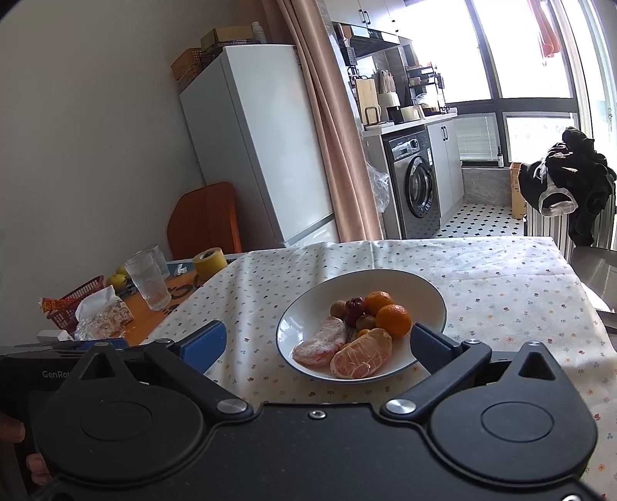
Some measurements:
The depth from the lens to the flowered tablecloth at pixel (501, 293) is 33.4 cm.
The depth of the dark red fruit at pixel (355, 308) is 34.5 cm.
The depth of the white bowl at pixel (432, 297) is 33.1 cm.
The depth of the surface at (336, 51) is 115.6 cm.
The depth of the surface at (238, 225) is 132.1 cm.
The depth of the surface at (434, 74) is 214.2 cm.
